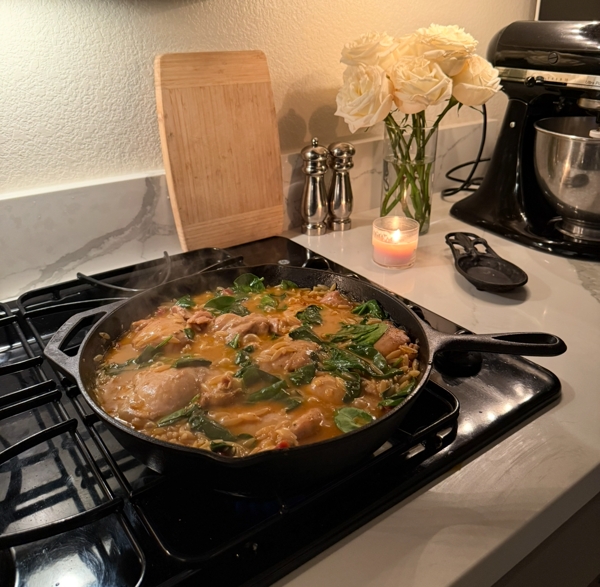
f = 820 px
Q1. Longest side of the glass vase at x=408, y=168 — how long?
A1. Approximately 17.4 centimetres.

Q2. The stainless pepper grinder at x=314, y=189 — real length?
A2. Approximately 14.3 centimetres.

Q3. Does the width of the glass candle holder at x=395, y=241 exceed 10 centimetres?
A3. No.

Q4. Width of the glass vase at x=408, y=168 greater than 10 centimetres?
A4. No.

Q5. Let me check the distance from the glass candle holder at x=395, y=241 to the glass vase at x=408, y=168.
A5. Approximately 14.2 centimetres.

